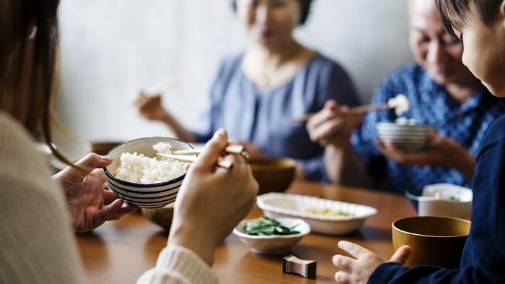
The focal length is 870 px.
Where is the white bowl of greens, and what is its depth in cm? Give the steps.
Position in the image: (271, 233)
Opposite edges: (234, 233), (309, 232)
Apparent size = sqrt((309 - 234)^2 + (233 - 232)^2) = 75 px
Real size: about 11.6 cm
Depth = focal length * real size / apparent size = 870 * 11.6 / 75 = 134.6 cm
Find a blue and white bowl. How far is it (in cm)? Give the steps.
Position in the image: (141, 189)
Opposite edges: (135, 139), (151, 207)
Apparent size = sqrt((151 - 135)^2 + (207 - 139)^2) = 70 px
Real size: about 9.5 cm
Depth = focal length * real size / apparent size = 870 * 9.5 / 70 = 118.1 cm
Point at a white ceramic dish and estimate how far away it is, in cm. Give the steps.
Position in the image: (316, 203)
Opposite edges: (257, 201), (374, 214)
Apparent size = sqrt((374 - 257)^2 + (214 - 201)^2) = 118 px
Real size: about 19.9 cm
Depth = focal length * real size / apparent size = 870 * 19.9 / 118 = 146.7 cm
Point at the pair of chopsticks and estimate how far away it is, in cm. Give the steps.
Position in the image: (350, 111)
Opposite edges: (291, 119), (392, 107)
Apparent size = sqrt((392 - 291)^2 + (119 - 107)^2) = 102 px
Real size: about 21.9 cm
Depth = focal length * real size / apparent size = 870 * 21.9 / 102 = 186.8 cm
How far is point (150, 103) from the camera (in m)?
2.25
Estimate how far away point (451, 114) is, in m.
1.97
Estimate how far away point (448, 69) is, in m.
1.92
